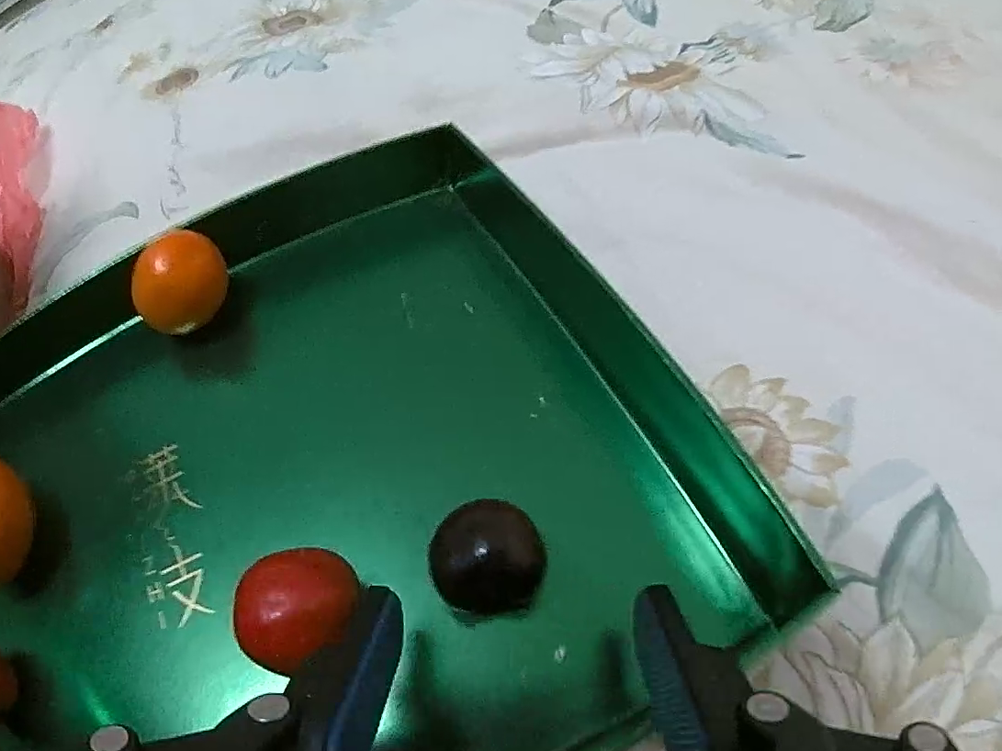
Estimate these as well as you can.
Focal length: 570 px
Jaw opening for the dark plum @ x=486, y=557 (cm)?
2.8 centimetres
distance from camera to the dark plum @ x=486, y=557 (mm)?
129 millimetres
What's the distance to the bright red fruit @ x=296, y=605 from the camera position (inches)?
4.5 inches
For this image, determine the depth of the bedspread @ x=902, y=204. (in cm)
21.1 centimetres
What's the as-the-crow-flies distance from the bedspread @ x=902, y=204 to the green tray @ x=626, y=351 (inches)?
7.4 inches
